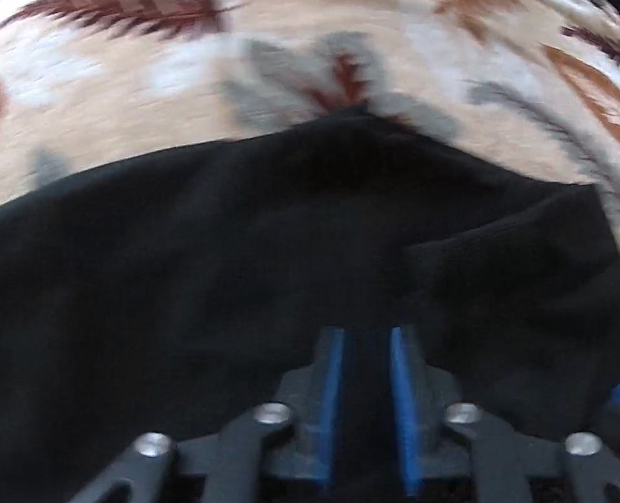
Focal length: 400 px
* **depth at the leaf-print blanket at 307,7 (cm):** 25.2
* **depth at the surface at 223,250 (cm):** 15.9
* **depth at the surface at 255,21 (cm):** 23.9
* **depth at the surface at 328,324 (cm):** 15.8
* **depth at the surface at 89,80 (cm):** 20.1
